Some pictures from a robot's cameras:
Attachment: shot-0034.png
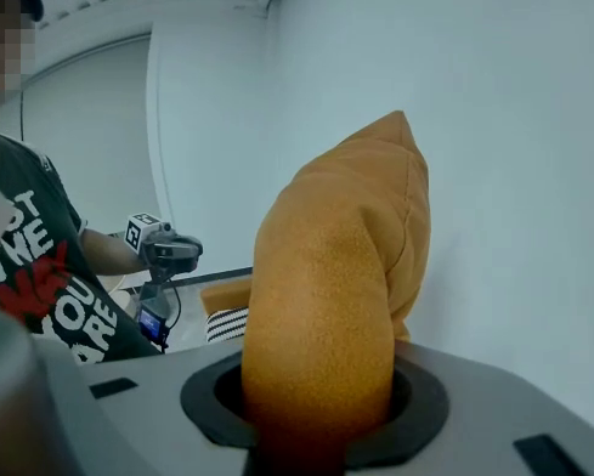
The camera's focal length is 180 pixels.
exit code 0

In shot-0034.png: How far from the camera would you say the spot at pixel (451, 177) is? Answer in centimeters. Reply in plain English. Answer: Roughly 27 centimeters.
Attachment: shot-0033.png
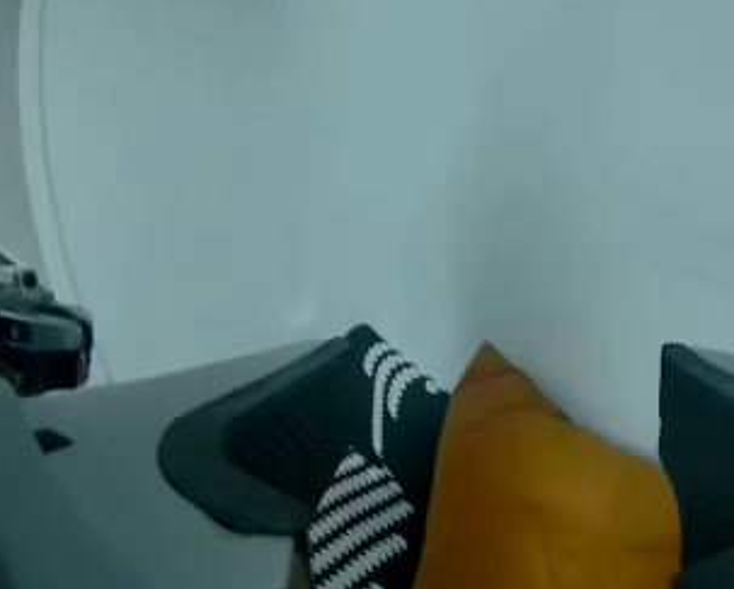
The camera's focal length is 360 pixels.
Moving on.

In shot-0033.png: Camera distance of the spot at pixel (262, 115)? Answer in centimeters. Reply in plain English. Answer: The depth is 138 centimeters.
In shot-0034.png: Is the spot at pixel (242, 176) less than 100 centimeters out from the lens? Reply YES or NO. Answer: NO.
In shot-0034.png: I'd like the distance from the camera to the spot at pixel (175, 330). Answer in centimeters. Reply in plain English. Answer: The spot at pixel (175, 330) sits about 121 centimeters away.
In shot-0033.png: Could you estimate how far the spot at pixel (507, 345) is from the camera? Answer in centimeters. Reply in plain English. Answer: Around 48 centimeters.
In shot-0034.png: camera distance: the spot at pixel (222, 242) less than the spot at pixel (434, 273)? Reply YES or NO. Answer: NO.
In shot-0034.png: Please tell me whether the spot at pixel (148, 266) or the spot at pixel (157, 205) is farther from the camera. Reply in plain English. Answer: The spot at pixel (157, 205) is the farther one.
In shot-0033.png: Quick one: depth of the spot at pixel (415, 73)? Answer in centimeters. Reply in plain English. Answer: Roughly 47 centimeters.
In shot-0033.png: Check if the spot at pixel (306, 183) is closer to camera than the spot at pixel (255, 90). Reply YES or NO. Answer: YES.
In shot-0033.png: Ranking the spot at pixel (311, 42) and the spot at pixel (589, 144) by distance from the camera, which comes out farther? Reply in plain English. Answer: The spot at pixel (311, 42) sits farther back.
